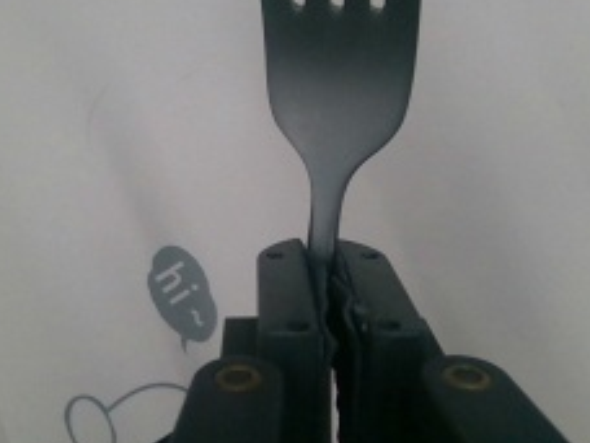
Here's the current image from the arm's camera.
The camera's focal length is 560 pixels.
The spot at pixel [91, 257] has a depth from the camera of 181 mm.
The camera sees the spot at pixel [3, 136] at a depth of 188 mm.
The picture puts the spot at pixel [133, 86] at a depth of 192 mm.
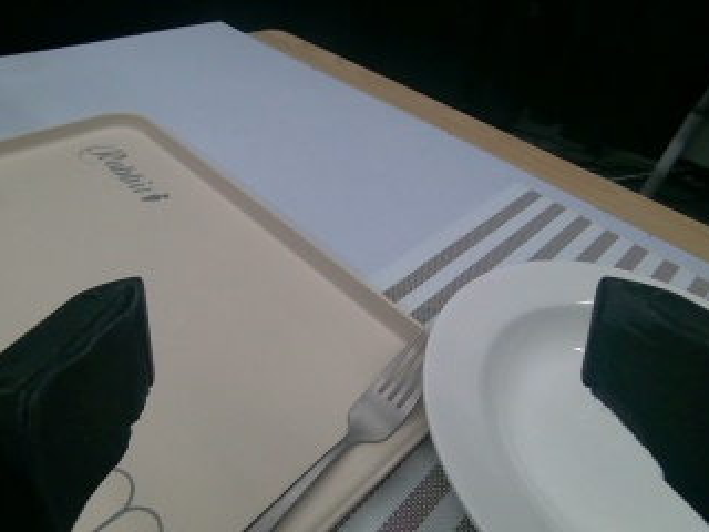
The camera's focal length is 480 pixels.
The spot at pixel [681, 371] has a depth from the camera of 73 mm.
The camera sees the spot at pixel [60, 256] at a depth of 293 mm.
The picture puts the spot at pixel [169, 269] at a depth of 297 mm.
